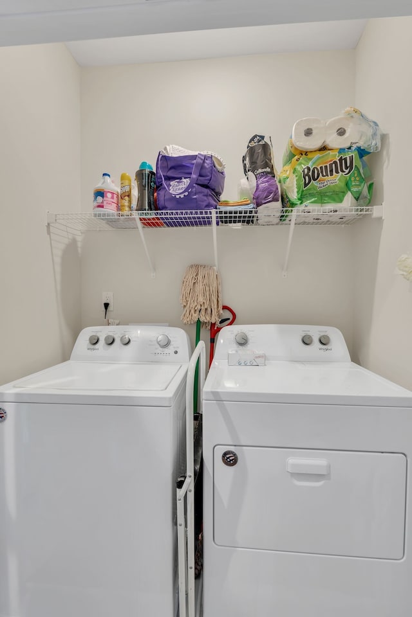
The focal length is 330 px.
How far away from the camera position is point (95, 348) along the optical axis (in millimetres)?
1807

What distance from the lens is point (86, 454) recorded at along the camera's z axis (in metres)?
1.17

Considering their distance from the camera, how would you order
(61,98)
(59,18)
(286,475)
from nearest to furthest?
1. (59,18)
2. (286,475)
3. (61,98)

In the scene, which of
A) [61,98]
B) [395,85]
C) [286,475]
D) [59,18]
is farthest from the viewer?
[61,98]

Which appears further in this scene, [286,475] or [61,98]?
[61,98]

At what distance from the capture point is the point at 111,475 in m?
1.16

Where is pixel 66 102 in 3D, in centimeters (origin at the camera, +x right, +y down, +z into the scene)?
(-82, -121, 192)

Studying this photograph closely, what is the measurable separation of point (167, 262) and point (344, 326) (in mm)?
1148

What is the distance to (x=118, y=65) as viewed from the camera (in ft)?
6.75

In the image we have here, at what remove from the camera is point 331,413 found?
1.13 m

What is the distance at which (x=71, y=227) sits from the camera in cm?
199

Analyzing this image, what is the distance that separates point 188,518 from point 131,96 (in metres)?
2.30

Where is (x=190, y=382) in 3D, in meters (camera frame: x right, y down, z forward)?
(-0.05, 0.25, 1.11)

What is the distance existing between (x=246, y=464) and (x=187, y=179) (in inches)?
51.7

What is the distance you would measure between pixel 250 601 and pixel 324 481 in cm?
52

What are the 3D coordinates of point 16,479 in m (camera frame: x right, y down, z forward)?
(-0.69, 0.63, 1.20)

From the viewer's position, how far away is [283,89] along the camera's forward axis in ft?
6.46

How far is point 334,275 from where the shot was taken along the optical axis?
1.97 metres

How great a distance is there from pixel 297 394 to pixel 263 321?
2.93ft

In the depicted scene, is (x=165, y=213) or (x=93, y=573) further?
(x=165, y=213)

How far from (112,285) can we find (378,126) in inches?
66.9

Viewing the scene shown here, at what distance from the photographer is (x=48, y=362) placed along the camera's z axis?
1.76 meters

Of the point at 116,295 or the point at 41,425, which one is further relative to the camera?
the point at 116,295
